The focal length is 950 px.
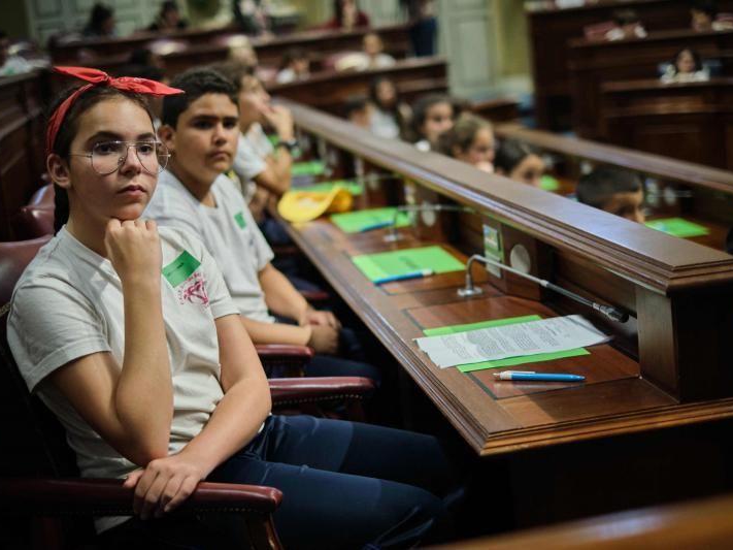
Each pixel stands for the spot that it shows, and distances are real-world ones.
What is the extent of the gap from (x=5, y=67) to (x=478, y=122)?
177 inches

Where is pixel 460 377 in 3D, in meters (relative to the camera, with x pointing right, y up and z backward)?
(0.18, -0.20, -1.87)

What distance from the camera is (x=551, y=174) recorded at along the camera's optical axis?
15.2 feet

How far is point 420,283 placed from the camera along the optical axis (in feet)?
8.92

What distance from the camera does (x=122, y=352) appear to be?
1.65 meters

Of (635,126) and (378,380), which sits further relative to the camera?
(635,126)

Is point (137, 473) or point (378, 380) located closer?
point (137, 473)

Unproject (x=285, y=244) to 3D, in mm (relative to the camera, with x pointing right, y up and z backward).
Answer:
(-373, 142, -4339)

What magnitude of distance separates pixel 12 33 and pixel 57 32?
2.61ft

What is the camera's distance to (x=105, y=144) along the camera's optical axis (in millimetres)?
1696

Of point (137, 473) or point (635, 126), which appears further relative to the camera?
point (635, 126)

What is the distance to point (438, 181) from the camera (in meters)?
3.04

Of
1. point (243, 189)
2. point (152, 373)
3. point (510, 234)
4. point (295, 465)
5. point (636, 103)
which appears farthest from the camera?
point (636, 103)

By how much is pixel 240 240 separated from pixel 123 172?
1096mm

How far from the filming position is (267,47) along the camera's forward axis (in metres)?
9.74

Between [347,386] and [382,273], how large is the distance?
0.79m

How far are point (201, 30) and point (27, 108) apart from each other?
22.4 ft

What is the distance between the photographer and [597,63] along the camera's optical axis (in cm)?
789

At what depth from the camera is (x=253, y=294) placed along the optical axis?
2.75 meters

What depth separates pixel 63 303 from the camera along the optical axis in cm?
160

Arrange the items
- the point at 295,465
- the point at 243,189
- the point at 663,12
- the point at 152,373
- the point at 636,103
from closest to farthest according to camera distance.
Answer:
1. the point at 152,373
2. the point at 295,465
3. the point at 243,189
4. the point at 636,103
5. the point at 663,12

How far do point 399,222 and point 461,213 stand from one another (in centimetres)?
56

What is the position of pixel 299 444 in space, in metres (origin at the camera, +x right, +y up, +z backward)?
(-0.14, -0.34, -1.93)
